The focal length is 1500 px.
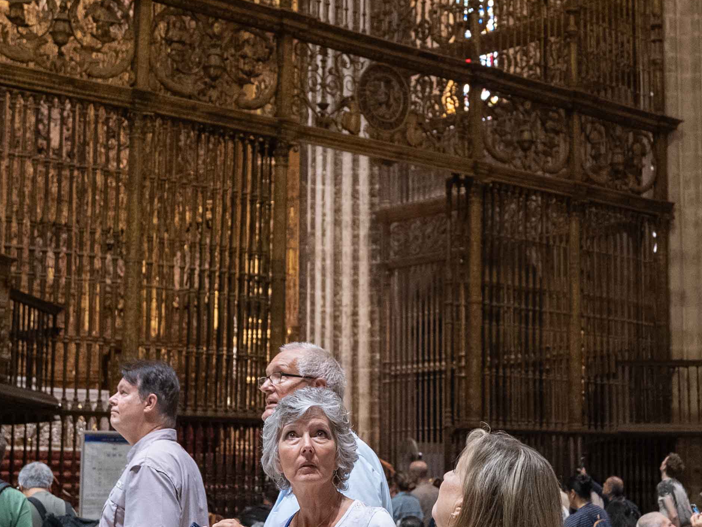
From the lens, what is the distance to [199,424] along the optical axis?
12.4 metres

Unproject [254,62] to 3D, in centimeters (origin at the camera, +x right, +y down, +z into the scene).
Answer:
(-84, -177, 1335)

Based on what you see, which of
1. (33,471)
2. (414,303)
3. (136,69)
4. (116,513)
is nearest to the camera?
(116,513)

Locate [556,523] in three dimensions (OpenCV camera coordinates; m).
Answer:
(0.39, 0.50, 2.83)

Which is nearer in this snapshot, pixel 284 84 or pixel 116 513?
pixel 116 513

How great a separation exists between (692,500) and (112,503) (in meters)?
12.4

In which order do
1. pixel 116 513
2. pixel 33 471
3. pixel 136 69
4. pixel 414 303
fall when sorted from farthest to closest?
pixel 414 303 → pixel 136 69 → pixel 33 471 → pixel 116 513

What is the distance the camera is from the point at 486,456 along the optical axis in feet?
9.35

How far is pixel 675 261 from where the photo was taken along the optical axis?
16946 millimetres

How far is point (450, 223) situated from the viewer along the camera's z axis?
15172mm

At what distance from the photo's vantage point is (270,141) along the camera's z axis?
43.7 feet

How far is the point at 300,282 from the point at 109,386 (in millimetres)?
3126

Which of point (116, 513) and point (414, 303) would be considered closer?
point (116, 513)

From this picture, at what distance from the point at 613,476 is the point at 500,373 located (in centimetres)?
156

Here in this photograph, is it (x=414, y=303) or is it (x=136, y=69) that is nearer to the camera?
(x=136, y=69)

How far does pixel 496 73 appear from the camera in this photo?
603 inches

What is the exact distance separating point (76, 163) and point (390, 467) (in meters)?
3.83

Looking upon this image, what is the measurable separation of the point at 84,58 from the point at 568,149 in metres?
6.00

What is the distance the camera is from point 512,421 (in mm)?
15061

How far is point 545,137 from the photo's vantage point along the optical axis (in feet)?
52.2

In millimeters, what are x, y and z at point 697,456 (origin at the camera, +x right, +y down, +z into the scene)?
(3825, 2126, 16274)

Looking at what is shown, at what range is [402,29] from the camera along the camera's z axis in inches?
580

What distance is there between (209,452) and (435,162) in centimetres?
396
